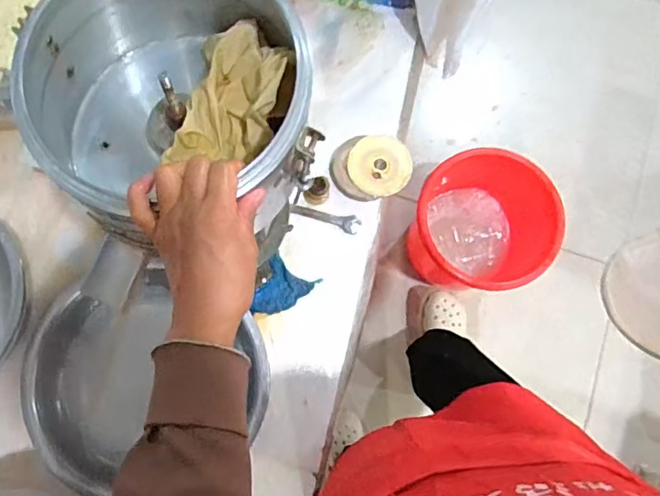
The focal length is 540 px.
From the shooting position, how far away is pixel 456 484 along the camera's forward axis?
1.364 feet

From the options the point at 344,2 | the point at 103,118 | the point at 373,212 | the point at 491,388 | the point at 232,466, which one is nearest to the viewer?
the point at 232,466

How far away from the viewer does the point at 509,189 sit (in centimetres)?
121.7

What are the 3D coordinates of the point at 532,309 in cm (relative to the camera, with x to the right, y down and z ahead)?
(47.5, 14.9, 133.4)

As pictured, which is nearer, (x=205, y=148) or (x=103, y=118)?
(x=205, y=148)

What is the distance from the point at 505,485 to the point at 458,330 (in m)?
0.849

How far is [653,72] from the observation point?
60.88 inches

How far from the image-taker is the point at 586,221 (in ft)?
4.726

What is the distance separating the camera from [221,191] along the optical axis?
39.5 centimetres

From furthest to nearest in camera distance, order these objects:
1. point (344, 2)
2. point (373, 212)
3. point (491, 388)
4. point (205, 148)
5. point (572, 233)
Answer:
point (572, 233), point (344, 2), point (373, 212), point (491, 388), point (205, 148)

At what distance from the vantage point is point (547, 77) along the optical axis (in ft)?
4.838

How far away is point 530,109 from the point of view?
57.75 inches

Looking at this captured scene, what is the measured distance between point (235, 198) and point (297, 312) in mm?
438

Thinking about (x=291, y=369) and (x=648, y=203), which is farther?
(x=648, y=203)

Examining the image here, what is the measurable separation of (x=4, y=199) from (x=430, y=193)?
32.75 inches

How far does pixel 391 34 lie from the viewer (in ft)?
3.097

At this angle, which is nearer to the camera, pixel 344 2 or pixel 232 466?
pixel 232 466

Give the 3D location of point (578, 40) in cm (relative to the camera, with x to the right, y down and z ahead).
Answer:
(63.3, -53.0, 150.1)

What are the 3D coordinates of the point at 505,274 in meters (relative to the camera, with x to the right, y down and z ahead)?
(0.412, 0.067, 1.334)

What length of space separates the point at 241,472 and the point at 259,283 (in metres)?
0.453

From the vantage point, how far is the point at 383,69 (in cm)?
92.9

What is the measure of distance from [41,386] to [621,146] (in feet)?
4.841

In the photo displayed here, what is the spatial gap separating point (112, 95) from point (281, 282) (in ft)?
1.221
